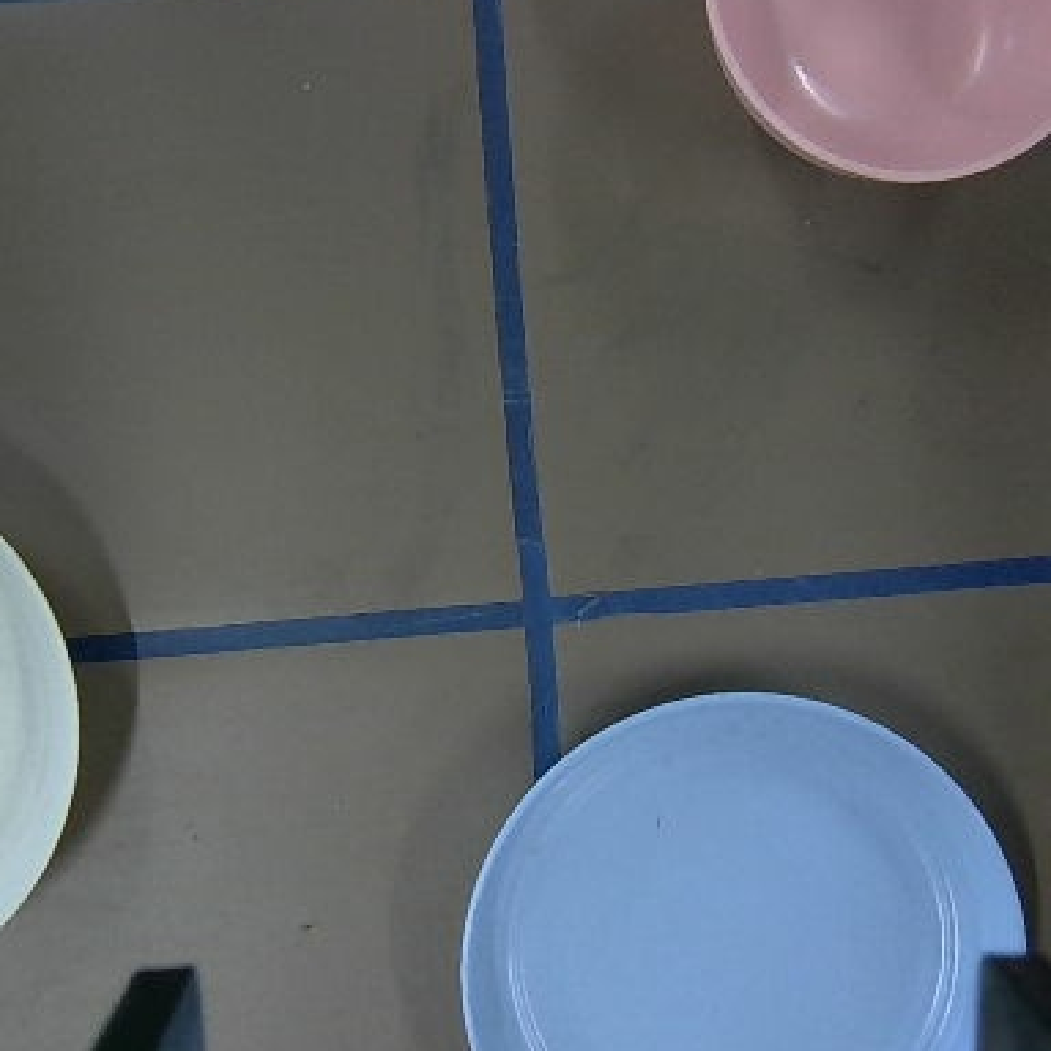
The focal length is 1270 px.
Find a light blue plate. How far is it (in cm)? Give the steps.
Location: (743, 945)
Endpoints: (463, 940), (1024, 940)
Size in pixels = 1024 − 463 = 561 px
Real size ≈ 20.5 cm
Depth = focal length × real size ÷ size in pixels = 1270 × 20.5 ÷ 561 = 46.4 cm
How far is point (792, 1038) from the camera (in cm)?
47.5
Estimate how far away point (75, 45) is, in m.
0.46
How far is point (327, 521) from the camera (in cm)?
46.7
